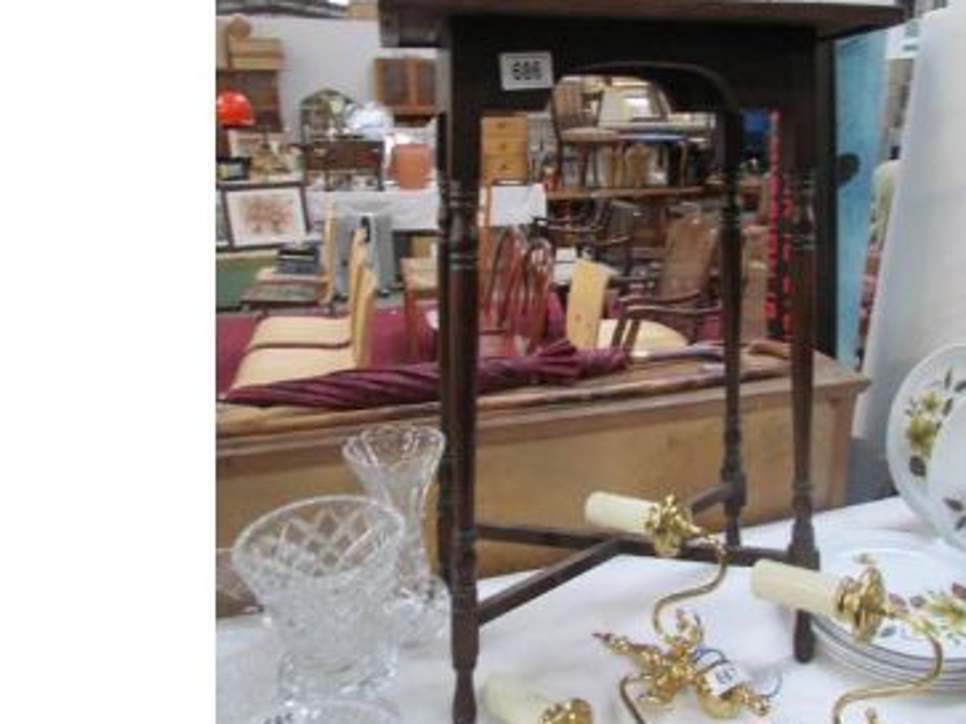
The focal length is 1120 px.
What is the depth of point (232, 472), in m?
1.221
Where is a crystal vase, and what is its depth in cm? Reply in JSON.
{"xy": [405, 493], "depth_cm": 113.8}
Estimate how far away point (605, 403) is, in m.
1.363
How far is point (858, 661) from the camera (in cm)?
108.3
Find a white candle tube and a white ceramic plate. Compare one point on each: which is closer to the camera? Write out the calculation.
White candle tube: pixel (797, 586), depth ≈ 96.4 cm
White ceramic plate: pixel (924, 419), depth ≈ 126.6 cm
Depths: 96.4 < 126.6
Closer: white candle tube
